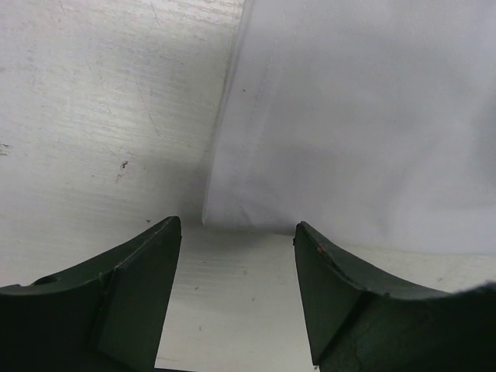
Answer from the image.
[request] How far apart are the fingertips and the white cloth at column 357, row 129? Give it in cm. Round it. Answer in JSON.
[reply] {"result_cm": 7}
